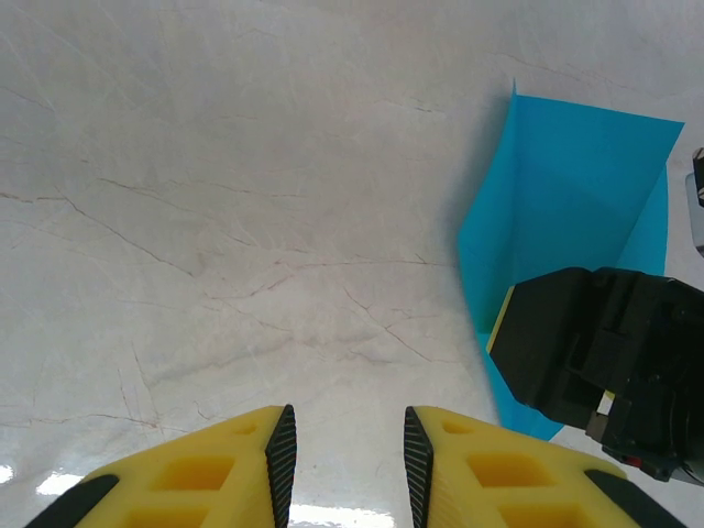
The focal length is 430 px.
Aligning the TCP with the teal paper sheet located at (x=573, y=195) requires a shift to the right.
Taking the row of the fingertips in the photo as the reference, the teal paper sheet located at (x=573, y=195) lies above it.
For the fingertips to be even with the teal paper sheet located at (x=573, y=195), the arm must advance 0.179 m.
